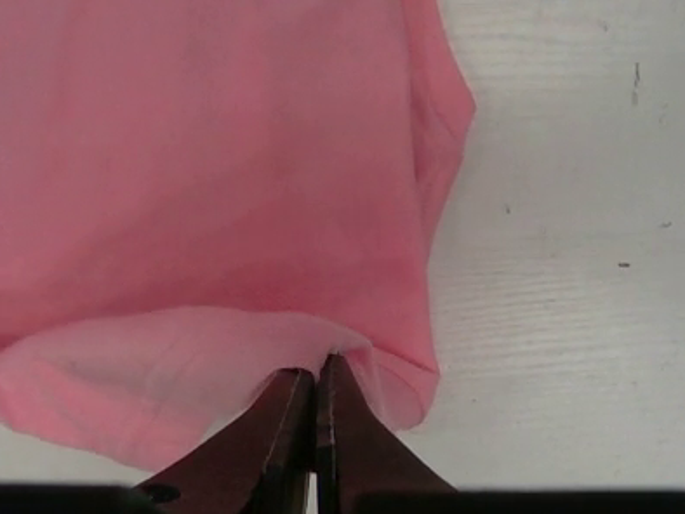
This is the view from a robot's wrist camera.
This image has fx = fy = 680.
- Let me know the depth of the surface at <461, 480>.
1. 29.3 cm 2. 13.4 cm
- 1
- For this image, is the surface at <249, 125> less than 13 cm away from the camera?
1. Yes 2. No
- 2
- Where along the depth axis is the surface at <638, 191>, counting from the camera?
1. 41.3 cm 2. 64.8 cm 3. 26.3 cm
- 3
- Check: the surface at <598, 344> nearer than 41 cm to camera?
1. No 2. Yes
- 2
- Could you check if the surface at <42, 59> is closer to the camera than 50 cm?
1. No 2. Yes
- 2
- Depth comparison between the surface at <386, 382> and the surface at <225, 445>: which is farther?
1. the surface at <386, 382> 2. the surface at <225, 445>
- 1
